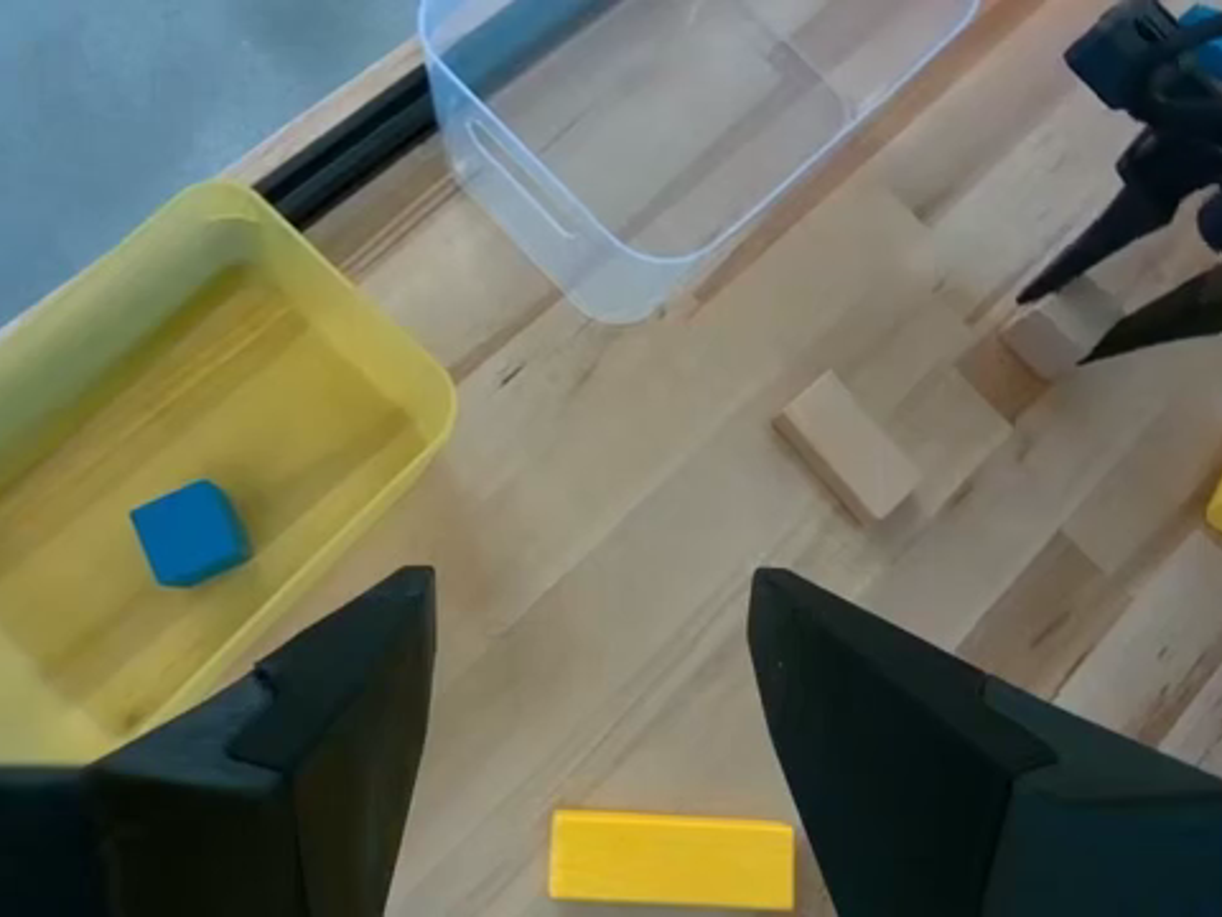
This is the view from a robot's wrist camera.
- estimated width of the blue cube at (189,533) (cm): 3.3
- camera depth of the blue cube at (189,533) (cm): 29.3
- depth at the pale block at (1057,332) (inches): 14.3
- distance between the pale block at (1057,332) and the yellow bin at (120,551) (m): 0.406
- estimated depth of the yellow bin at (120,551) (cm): 31.7
